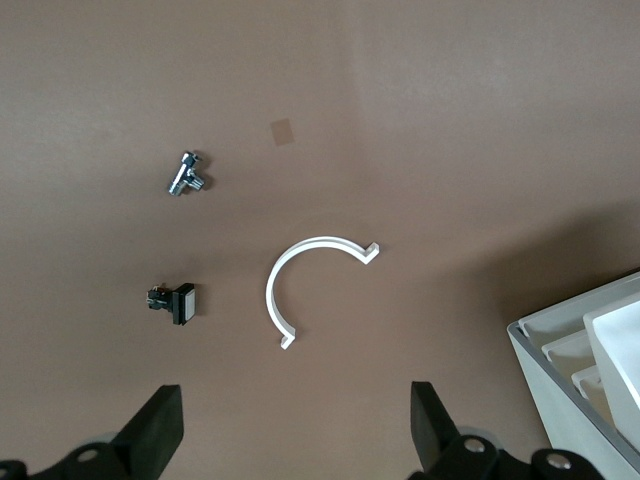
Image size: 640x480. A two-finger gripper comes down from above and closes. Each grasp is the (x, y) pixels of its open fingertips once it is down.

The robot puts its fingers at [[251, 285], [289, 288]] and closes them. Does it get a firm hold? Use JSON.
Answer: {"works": true}

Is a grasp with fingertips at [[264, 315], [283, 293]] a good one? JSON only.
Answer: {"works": true}

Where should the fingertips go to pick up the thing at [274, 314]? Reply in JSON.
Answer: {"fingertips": [[274, 251], [293, 266]]}

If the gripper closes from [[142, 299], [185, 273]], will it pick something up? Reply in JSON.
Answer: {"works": false, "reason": "slips"}

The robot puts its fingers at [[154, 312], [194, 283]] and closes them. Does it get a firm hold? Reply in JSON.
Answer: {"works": true}

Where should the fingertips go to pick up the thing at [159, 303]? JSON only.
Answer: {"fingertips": [[174, 326], [184, 271]]}

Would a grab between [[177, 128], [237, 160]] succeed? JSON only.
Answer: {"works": false, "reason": "misses"}

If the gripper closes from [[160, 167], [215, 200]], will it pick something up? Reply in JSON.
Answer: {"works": true}

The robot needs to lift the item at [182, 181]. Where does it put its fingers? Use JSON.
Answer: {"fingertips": [[172, 166], [212, 188]]}

